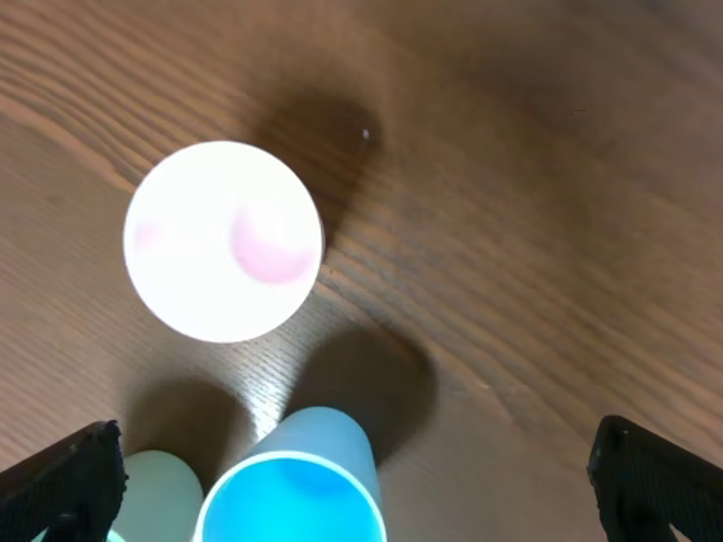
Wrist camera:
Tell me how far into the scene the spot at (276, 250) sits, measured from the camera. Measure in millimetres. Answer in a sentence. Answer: The spot at (276, 250) has a depth from the camera of 267 millimetres.
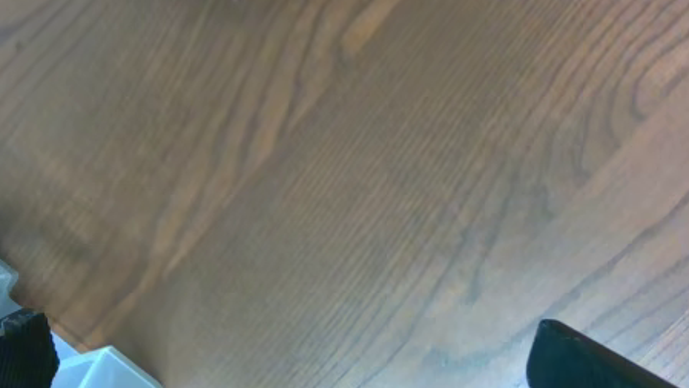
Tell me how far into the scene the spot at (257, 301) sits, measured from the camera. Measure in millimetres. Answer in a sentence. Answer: The spot at (257, 301) has a depth from the camera of 377 millimetres.
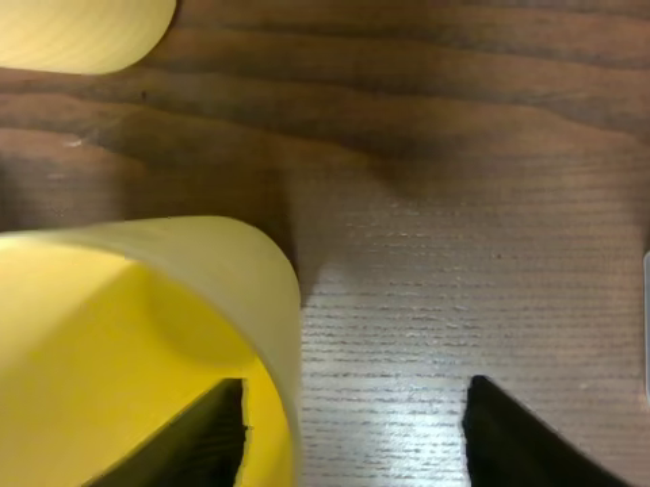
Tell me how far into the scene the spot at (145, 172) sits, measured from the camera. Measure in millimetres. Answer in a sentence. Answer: The spot at (145, 172) has a depth from the camera of 149 millimetres.
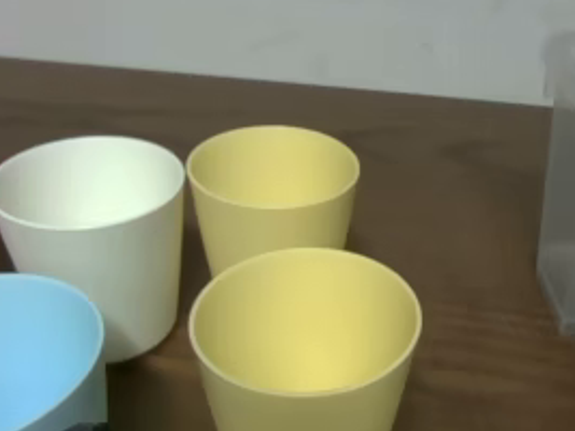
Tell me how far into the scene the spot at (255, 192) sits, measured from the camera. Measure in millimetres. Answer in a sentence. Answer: The spot at (255, 192) has a depth from the camera of 357 millimetres.
